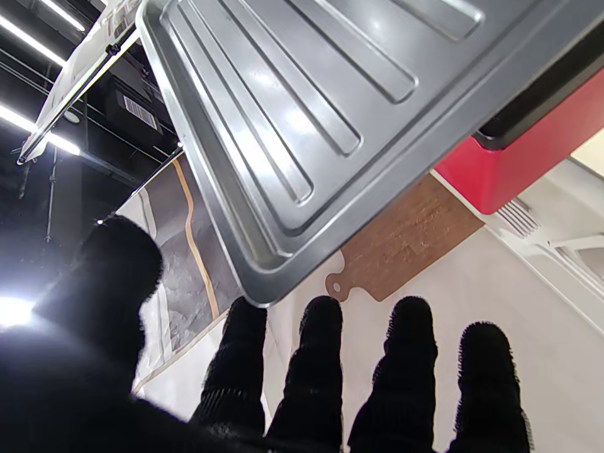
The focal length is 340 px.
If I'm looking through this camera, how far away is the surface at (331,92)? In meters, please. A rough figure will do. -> 0.14 m
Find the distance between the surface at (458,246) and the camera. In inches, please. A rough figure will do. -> 22 in
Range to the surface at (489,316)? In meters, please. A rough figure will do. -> 0.51 m
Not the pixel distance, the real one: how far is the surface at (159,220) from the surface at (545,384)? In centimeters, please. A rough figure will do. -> 111 cm
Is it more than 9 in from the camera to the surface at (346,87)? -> no
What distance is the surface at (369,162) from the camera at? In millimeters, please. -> 132 mm
